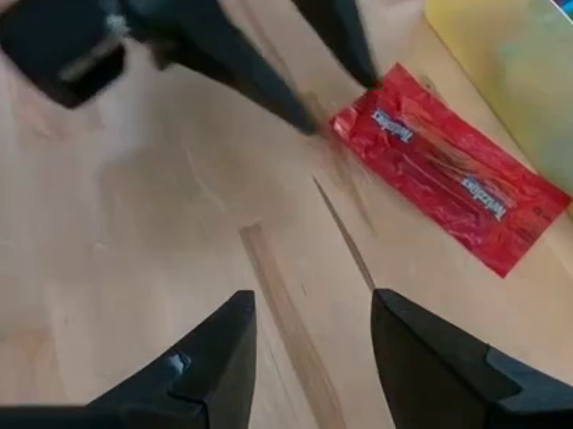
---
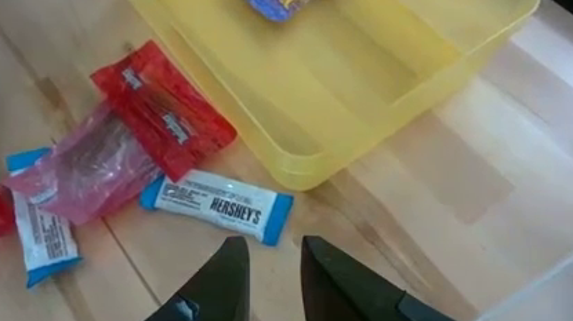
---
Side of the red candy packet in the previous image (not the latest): right.
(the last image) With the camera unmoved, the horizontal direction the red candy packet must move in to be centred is right.
